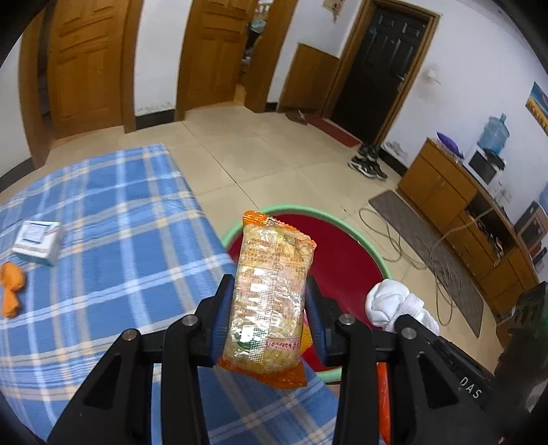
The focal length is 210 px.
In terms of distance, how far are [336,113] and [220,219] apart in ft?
7.916

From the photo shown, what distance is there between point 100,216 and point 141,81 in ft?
5.124

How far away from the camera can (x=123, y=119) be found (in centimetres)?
121.6

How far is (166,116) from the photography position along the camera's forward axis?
144.3cm

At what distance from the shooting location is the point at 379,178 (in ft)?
5.602

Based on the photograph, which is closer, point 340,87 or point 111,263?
point 111,263

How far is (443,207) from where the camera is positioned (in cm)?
127.0

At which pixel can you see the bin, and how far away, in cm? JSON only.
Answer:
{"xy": [298, 210], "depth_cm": 31.4}

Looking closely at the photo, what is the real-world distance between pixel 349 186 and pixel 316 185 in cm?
29.6

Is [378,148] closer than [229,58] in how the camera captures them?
No

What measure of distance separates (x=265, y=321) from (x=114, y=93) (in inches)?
78.01

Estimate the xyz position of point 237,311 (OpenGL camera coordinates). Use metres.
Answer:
(-0.017, -0.042, -0.097)

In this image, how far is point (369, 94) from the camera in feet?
6.516

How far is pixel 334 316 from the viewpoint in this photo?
0.267 feet

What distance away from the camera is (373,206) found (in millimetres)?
1368

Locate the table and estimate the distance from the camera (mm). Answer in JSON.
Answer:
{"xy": [102, 222], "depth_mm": 192}

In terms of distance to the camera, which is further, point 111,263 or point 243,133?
point 243,133

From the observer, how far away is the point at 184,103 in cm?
146.6

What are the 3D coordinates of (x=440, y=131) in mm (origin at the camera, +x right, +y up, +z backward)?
(1684, 945, -1421)

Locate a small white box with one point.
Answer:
(36, 241)
